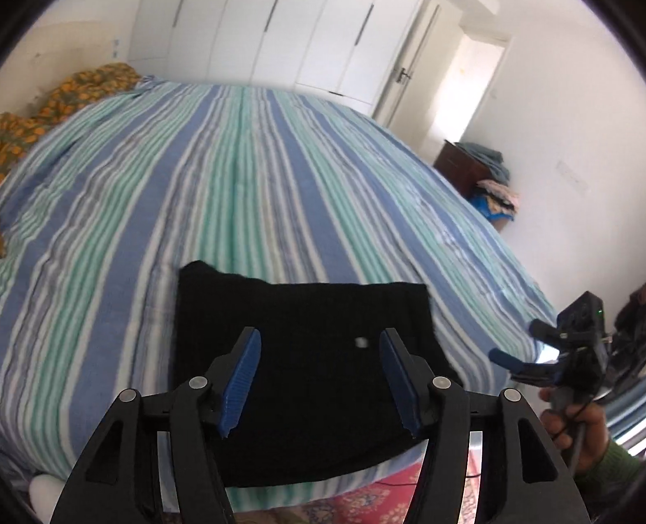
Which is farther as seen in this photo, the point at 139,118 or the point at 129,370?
the point at 139,118

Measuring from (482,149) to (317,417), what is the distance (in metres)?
2.44

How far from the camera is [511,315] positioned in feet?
1.57

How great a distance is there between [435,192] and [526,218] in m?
1.48

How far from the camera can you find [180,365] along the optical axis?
21.5 cm

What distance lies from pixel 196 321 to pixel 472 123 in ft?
9.39

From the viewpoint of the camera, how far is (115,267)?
0.27 metres

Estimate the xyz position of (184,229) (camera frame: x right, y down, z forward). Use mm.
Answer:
(-221, -53, 361)

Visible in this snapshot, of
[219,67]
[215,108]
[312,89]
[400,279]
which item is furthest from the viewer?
[312,89]

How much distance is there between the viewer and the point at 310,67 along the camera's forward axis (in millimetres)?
1738

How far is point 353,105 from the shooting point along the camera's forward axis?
2.11 m

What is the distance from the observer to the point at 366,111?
218.4 cm

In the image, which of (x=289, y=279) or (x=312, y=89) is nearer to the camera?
(x=289, y=279)

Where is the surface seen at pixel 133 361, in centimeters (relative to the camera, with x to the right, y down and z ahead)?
(-20.3, 10.6, 19.9)

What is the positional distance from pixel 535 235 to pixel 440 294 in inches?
72.76

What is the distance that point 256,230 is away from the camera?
41.4cm

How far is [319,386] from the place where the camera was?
9.76 inches

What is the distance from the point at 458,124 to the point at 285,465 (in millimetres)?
3110

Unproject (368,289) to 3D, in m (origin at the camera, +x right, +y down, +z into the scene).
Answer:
(0.064, 0.038, 0.350)

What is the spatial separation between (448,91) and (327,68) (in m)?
1.55

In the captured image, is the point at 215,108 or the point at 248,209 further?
the point at 215,108

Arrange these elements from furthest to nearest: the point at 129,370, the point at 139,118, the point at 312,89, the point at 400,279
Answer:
1. the point at 312,89
2. the point at 139,118
3. the point at 400,279
4. the point at 129,370

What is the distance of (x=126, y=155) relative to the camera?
1.413 ft
